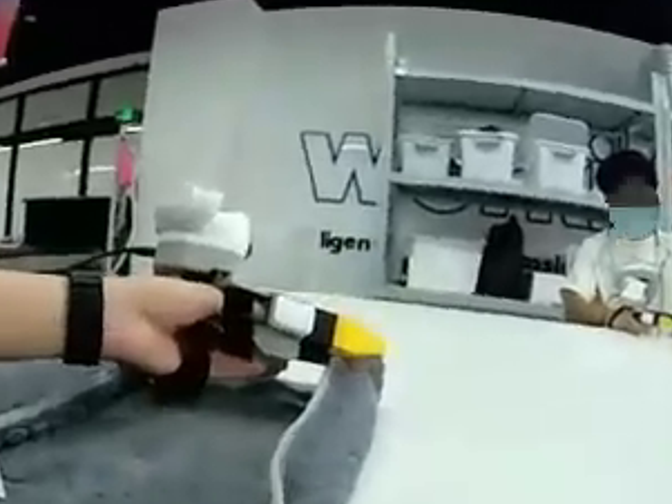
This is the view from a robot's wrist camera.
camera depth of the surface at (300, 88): 283.9 centimetres
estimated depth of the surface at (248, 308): 32.3 centimetres
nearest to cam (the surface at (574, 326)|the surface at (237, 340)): The surface at (237, 340)
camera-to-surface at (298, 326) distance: 32.7 centimetres
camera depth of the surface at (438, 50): 280.1 centimetres
